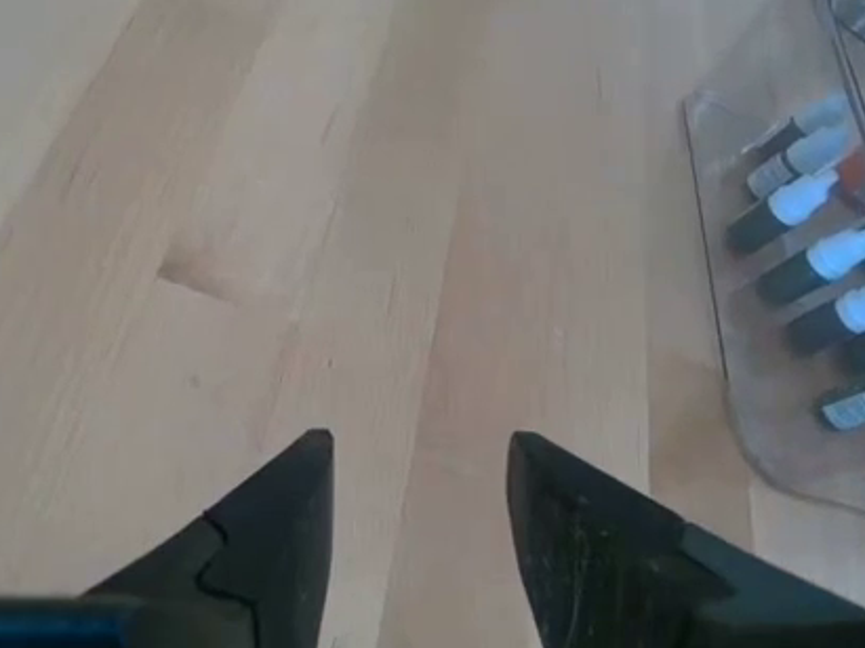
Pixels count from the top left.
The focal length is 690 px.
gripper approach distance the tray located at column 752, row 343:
18.7 cm
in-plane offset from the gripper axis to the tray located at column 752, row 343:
right: 16.4 cm; down: 4.3 cm
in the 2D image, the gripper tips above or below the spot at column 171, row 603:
above
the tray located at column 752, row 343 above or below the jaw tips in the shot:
above
